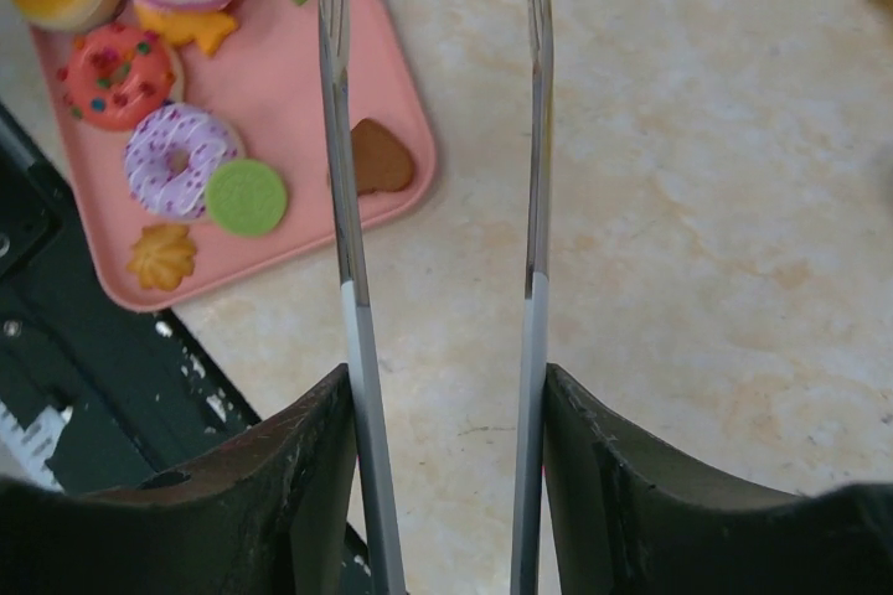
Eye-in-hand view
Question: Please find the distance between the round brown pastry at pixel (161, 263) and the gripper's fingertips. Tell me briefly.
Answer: approx 0.253 meters

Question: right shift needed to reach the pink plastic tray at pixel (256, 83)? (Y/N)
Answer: N

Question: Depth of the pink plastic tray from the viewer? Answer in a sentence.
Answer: Its depth is about 0.332 meters.

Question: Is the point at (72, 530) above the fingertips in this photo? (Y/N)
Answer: N.

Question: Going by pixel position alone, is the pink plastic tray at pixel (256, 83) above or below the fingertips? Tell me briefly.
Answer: The pink plastic tray at pixel (256, 83) appears above the fingertips in the image.

